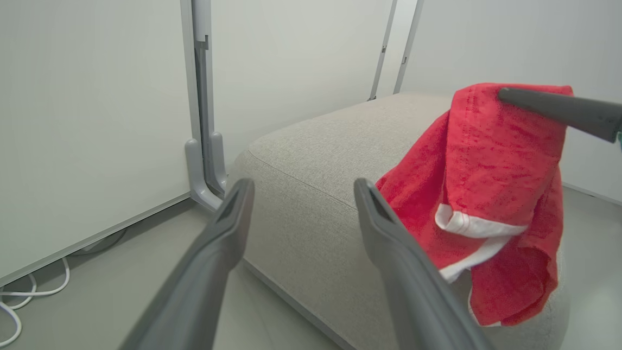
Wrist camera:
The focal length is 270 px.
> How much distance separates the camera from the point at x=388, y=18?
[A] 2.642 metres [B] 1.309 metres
B
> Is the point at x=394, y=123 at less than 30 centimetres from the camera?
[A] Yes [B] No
B
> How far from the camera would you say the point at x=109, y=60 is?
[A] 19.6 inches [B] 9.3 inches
A
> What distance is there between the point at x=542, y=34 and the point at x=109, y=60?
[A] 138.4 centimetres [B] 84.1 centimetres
A
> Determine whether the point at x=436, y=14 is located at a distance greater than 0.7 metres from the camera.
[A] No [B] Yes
B
